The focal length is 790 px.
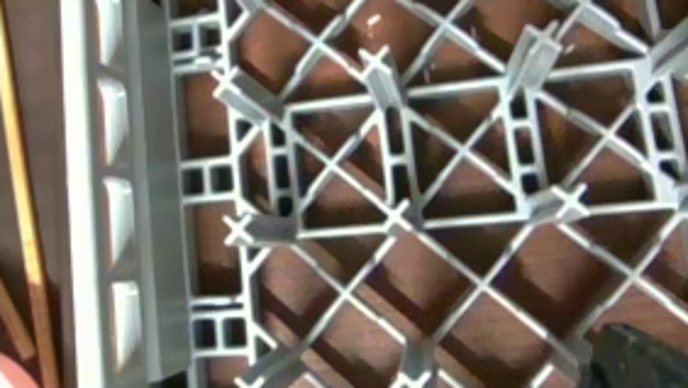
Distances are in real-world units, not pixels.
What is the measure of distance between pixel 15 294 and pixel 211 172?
118mm

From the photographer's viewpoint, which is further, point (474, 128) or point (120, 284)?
point (474, 128)

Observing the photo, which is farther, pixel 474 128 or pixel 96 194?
pixel 474 128

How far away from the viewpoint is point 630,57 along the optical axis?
33.9 centimetres

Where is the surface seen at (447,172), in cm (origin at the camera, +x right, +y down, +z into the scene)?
(4.1, -1.0, 34.4)

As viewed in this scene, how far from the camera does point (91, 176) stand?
0.275m

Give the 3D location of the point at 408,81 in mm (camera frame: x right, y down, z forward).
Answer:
(26, -49, 351)

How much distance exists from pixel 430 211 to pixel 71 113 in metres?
0.155

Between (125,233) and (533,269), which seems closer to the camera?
(125,233)

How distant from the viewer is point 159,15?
1.158 feet

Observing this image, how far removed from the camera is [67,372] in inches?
14.49

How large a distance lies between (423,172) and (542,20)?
8.1 cm

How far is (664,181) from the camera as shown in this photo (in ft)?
1.085

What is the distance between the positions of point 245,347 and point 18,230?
12.9cm

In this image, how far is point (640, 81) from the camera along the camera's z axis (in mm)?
334

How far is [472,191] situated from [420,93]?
4.5 centimetres

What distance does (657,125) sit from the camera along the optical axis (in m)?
0.337

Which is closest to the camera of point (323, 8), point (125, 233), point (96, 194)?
point (96, 194)

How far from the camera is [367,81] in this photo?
0.334 m

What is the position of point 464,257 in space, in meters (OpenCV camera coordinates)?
(0.047, 0.025, 0.345)

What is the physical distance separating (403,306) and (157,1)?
0.579 ft

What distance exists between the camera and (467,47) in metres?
0.345

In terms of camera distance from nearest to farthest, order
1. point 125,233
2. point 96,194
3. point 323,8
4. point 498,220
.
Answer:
1. point 96,194
2. point 125,233
3. point 498,220
4. point 323,8
